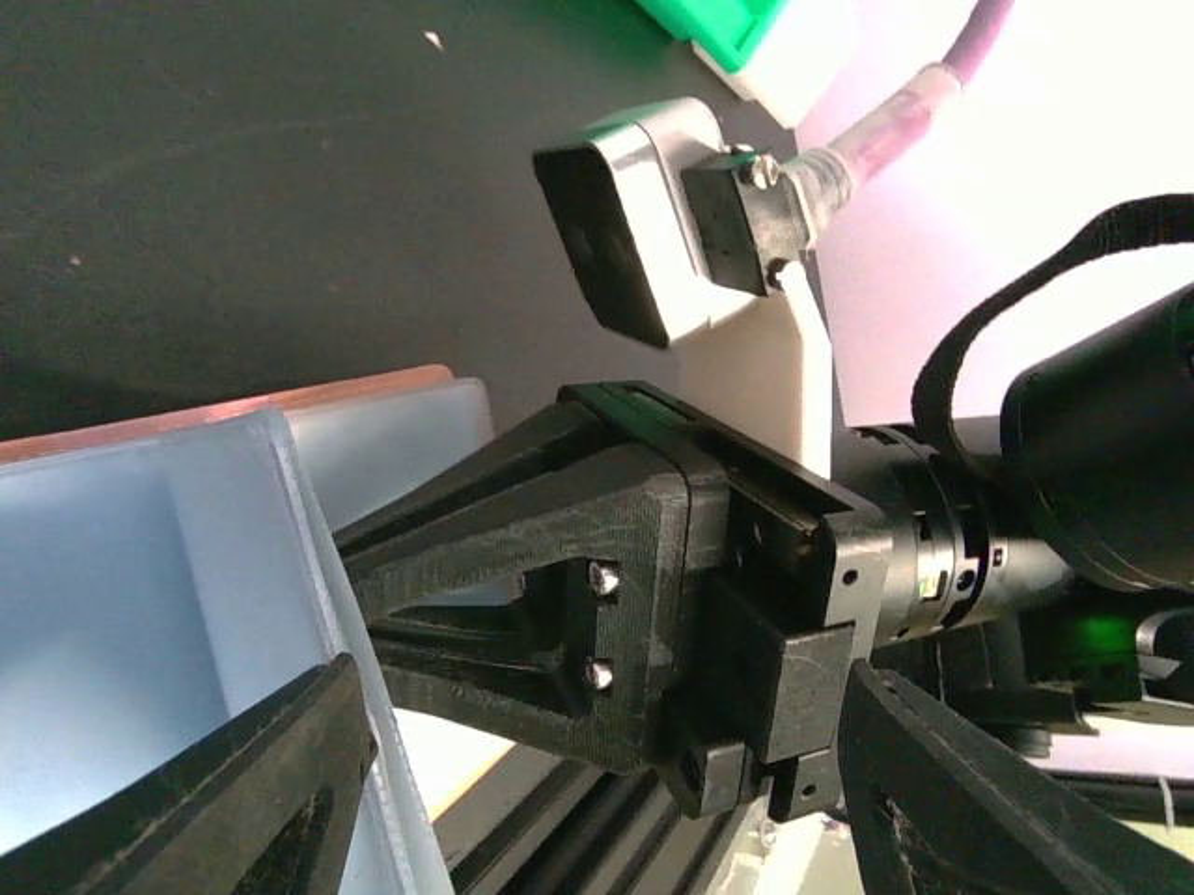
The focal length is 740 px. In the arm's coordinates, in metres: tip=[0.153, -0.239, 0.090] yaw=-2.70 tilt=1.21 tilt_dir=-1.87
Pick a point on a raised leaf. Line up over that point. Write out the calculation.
Raised leaf: at (129, 616)
Spot straight below the gripper: (211, 698)
Offset right in the image ≈ -0.024 m
Offset up in the image ≈ 0.012 m
Image right, in the arm's axes = (cos(yaw), sin(yaw)) = (cos(-2.70), sin(-2.70)) = (-0.904, -0.427)
Image up, in the arm's axes = (-sin(yaw), cos(yaw)) = (0.427, -0.904)
Move = offset right · image right + offset up · image up = -0.024 · (-0.904, -0.427) + 0.012 · (0.427, -0.904) = (0.027, -0.001) m
Target = tip + move = (0.153, -0.239) + (0.027, -0.001) = (0.180, -0.240) m
Length of the move = √(0.027² + (-0.001)²) = 0.027 m
Lined up to begin with (within 0.02 m)? 0.027 ≥ 0.02, so no
